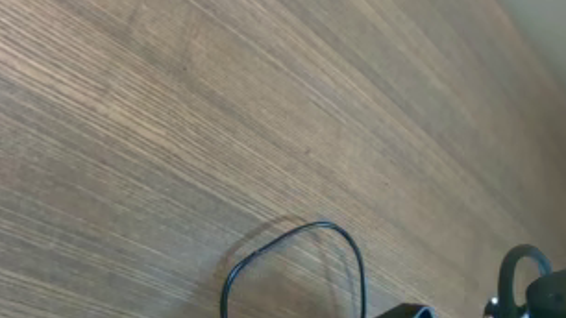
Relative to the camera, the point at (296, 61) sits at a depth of 42.4 cm.
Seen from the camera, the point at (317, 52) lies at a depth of 44.3 cm.
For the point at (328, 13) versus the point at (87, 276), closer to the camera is the point at (87, 276).
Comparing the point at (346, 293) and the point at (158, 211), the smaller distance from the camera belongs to the point at (158, 211).
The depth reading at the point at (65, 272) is 27.7 cm.
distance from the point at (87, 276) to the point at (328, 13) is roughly 27.2 cm
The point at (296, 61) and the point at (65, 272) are 22.0 cm apart.
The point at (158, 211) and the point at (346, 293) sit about 16.0 cm from each other.
